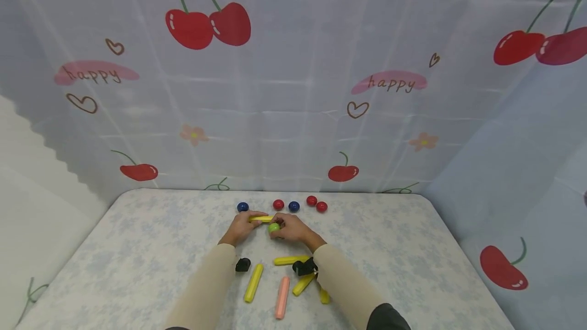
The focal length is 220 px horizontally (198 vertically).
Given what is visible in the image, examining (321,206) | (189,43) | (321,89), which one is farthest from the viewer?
(321,206)

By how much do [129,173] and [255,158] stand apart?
1.280ft

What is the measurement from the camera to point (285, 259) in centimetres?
53.6

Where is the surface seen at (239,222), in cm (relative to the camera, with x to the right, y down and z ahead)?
(-13.4, 16.1, 55.6)

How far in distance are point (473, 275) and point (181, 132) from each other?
0.819m

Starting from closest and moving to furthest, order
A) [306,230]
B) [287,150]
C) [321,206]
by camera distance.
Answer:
[306,230], [287,150], [321,206]

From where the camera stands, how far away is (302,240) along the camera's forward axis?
52.3 cm

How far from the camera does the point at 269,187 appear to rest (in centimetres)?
72.1

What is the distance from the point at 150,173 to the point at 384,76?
0.703 metres

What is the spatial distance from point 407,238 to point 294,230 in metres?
0.327

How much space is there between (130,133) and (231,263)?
1.420 ft

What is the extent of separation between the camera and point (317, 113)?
1.711 feet

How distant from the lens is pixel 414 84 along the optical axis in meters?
0.473

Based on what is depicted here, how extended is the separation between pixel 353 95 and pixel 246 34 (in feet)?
0.838

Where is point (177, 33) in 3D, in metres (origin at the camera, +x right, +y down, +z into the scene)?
(-0.205, -0.262, 0.392)

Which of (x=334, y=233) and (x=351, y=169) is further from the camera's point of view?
(x=351, y=169)

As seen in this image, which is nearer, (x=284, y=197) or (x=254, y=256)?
(x=254, y=256)

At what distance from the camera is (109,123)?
1.713 feet

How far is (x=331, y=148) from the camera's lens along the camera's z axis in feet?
1.967

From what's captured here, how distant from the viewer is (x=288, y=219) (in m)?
0.557

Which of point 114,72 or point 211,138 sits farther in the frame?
point 211,138

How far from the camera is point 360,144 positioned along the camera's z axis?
0.605 metres

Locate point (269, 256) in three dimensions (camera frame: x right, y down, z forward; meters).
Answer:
(-0.056, 0.259, 0.557)
